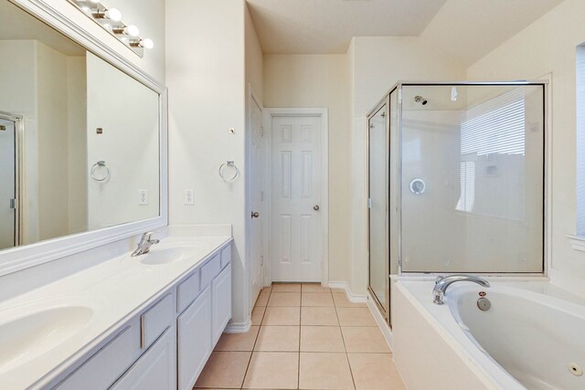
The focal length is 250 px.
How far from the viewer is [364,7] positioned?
2.12 metres

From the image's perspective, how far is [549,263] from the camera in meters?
1.65

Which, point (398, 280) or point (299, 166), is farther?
point (299, 166)

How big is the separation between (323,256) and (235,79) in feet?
6.73

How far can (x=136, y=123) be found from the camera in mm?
1682

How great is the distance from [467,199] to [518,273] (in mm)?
636

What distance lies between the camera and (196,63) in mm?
1956

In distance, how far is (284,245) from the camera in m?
2.97

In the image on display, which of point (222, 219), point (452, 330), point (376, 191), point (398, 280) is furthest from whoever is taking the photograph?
point (376, 191)

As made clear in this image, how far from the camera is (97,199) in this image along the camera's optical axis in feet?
4.41

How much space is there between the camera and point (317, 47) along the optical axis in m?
2.71

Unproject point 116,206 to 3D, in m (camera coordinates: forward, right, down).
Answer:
(1.50, -1.07, 0.07)

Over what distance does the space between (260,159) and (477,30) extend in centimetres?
222

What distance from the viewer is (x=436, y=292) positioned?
1.33 m

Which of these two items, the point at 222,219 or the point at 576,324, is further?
the point at 222,219

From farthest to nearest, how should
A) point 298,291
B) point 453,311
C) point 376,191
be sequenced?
point 298,291 → point 376,191 → point 453,311

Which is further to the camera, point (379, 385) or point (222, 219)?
point (222, 219)

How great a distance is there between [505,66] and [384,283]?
6.82 ft

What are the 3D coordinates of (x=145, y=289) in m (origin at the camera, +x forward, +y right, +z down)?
(0.99, -0.59, 0.38)

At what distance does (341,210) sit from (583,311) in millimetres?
1881

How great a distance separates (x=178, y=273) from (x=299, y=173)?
197cm

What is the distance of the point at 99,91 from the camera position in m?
1.36

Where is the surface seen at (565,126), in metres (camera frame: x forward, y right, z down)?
(1.56, 1.73, -0.43)
